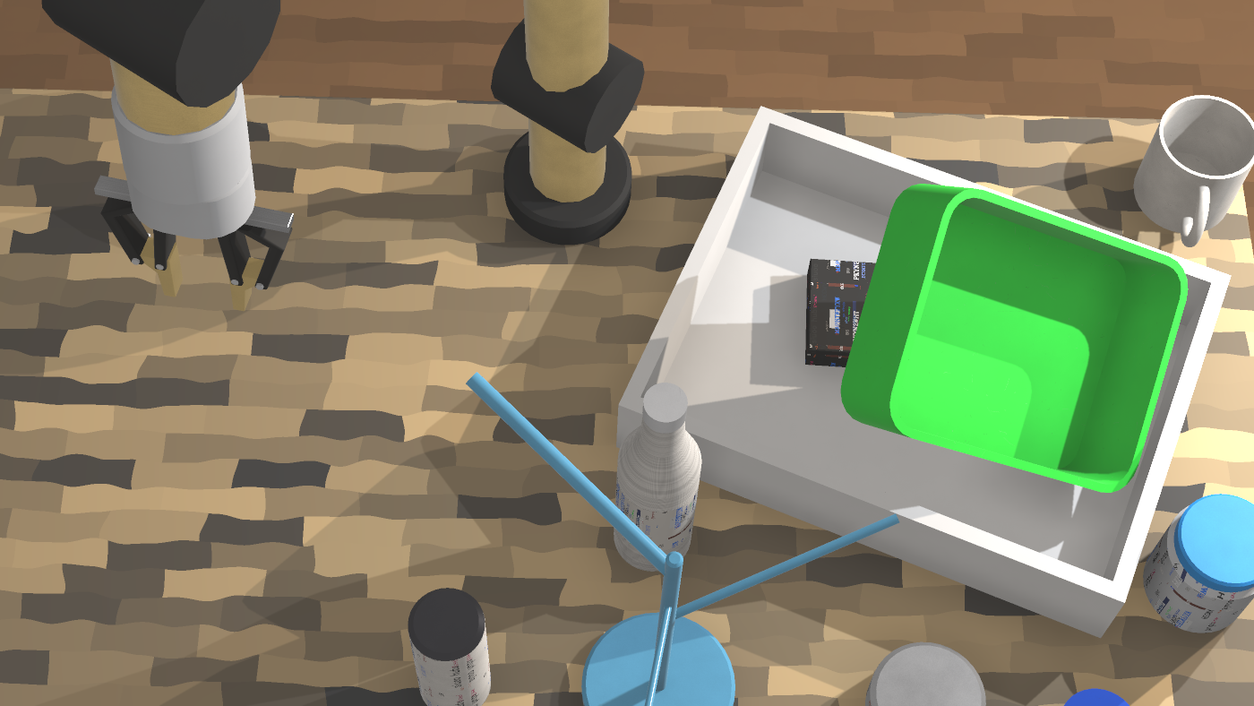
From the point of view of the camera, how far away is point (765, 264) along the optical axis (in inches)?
66.07

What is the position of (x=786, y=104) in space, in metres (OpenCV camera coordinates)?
(0.221, -0.344, 2.800)

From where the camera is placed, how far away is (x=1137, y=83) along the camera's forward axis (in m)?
2.83

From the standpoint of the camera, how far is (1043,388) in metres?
1.57

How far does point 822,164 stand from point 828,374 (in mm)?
180

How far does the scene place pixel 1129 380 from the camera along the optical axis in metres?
1.56

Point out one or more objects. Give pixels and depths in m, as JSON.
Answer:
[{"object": "bin", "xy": [1014, 336], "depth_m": 1.555}, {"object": "bottle", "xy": [658, 476], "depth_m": 1.414}]

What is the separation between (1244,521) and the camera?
4.854ft

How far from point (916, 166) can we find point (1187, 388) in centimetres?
27.9

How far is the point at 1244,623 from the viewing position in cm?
154.5

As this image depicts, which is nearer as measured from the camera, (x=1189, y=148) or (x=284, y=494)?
(x=284, y=494)

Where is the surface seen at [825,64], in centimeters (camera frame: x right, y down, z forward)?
(27.8, -40.3, 283.4)

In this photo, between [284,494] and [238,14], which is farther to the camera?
[284,494]

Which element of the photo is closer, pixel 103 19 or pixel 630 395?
pixel 103 19

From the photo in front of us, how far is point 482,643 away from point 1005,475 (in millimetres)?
457

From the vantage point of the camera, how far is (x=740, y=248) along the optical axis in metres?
1.69

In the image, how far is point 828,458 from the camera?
159.7cm

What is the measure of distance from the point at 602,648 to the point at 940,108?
148.3cm
